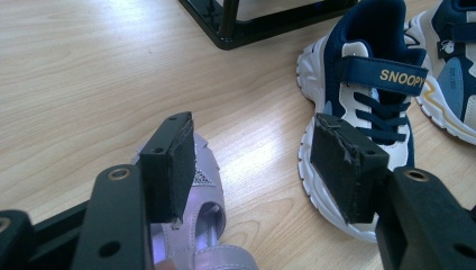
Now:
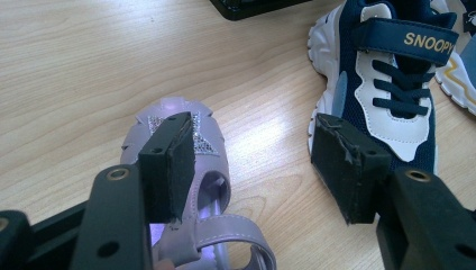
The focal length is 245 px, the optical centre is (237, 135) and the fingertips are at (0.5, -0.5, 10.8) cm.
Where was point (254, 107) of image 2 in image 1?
[247, 134]
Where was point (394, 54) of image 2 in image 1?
[372, 87]
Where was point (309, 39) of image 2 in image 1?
[297, 67]
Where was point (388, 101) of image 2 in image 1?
[369, 130]
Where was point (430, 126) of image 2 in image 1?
[409, 151]
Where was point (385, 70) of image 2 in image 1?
[365, 101]
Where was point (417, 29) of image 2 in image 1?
[390, 67]
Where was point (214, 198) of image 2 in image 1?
[211, 225]
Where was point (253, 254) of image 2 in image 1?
out of view
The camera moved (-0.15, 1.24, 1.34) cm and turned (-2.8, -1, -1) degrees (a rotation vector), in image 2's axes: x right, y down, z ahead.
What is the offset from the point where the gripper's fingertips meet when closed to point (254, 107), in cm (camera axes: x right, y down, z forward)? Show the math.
Match in image 1: (247, 134)
Lens distortion: small
Corrected for the turn = (247, 134) rotated by (2.8, 1, 1) degrees = (251, 122)
Shift in y = 122 − 107 = 15 px
Pixels from centre = 122 − 135 = -13 px
Depth = (focal length × move down − pixels from centre × move ahead) ÷ shift = (245 × 1.24 − (-13) × 1.34) ÷ 15 = (303.8 − (-17.42)) ÷ 15 = 321.22 ÷ 15 = 21.4 cm
Right of the camera = (x − centre x) × depth ÷ focal length = (254 − 237) × 21.4 ÷ 245 = 1.5 cm
Down from the camera = (y − centre y) × depth ÷ focal length = (107 − 135) × 21.4 ÷ 245 = -2.4 cm
Offset = (right, down, depth) − fingertips = (1.5, -2.4, 21.4) − (0.5, -0.5, 10.8) = (1.0, -1.9, 10.6) cm
Would closing now pinch that exact spot? no
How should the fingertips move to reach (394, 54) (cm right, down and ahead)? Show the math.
Match in image 1: (372, 87)
Lens distortion: small
Corrected for the turn = (372, 87) rotated by (2.8, 1, 1) degrees = (380, 76)
Shift in y = 76 − 54 = 22 px
Pixels from centre = 76 − 135 = -59 px
Depth = (focal length × move down − pixels from centre × move ahead) ÷ shift = (245 × 1.24 − (-59) × 1.34) ÷ 22 = (303.8 − (-79.06)) ÷ 22 = 382.86 ÷ 22 = 17.4 cm
Right of the camera ≈ 11.3 cm
Down from the camera ≈ -5.8 cm
Offset = (right, down, depth) − fingertips = (11.3, -5.8, 17.4) − (0.5, -0.5, 10.8) = (10.8, -5.3, 6.6) cm
Would closing now pinch that exact spot? no
